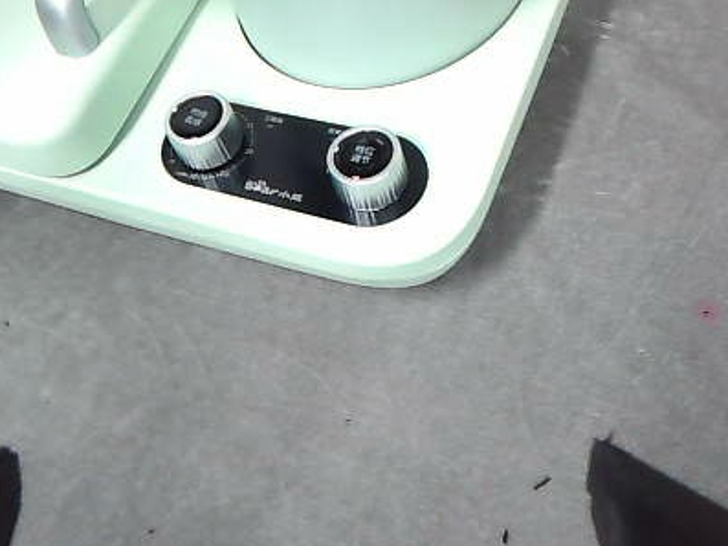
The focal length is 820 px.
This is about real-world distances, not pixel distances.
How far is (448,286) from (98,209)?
0.181 m

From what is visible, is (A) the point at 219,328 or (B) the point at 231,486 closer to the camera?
(B) the point at 231,486

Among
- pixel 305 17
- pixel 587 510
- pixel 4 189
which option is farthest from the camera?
pixel 4 189

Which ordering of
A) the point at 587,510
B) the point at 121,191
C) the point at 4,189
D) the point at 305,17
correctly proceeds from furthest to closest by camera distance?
the point at 4,189
the point at 121,191
the point at 305,17
the point at 587,510

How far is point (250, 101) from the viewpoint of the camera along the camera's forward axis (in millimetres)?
409

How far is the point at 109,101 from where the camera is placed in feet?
1.302

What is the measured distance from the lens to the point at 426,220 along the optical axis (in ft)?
1.176

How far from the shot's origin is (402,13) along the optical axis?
361 millimetres

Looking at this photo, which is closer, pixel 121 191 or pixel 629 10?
pixel 121 191

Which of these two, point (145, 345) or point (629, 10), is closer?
point (145, 345)

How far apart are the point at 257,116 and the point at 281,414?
0.475 ft

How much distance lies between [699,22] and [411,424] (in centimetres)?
26.6

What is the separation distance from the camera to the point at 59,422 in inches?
15.79

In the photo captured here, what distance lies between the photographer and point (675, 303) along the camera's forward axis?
38.1 cm

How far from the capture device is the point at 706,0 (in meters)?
0.460

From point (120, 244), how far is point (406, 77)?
7.10 inches

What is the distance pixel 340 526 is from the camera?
355 mm

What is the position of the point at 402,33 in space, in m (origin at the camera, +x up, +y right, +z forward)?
(0.107, 0.017, 0.370)

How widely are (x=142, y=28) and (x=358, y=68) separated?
115 mm

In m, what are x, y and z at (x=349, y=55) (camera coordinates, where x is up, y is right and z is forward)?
(0.100, -0.007, 0.381)

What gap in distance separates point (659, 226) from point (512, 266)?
69 mm

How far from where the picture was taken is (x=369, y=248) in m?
0.357

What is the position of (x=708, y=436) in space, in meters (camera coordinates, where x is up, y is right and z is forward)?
(-0.067, 0.140, 0.351)
